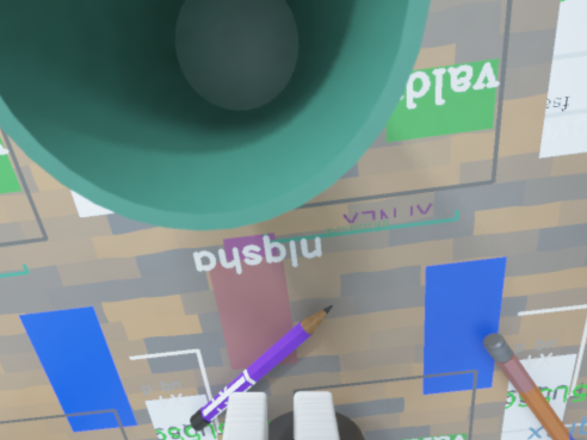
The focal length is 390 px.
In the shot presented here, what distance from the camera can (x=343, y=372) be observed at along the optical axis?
0.620 ft

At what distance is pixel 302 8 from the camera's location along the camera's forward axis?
0.12 m

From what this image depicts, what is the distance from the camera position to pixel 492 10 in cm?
13.9

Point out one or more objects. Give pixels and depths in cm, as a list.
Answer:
- pencil (258, 369): 17.6 cm
- cup (187, 73): 13.7 cm

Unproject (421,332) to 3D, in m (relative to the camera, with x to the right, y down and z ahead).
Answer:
(0.060, 0.053, 0.183)

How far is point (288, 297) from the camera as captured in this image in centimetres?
17.3

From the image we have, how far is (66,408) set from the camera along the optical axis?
189mm

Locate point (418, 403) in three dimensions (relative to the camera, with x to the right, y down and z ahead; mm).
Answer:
(64, 95, 198)

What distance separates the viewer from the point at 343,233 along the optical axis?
0.538ft

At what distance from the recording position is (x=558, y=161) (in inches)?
6.23

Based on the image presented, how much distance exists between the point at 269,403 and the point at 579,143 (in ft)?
0.58

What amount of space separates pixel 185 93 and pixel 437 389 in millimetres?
180

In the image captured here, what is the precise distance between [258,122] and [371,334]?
0.375 ft

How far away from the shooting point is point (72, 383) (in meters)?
0.18

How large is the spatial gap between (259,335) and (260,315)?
1.1cm
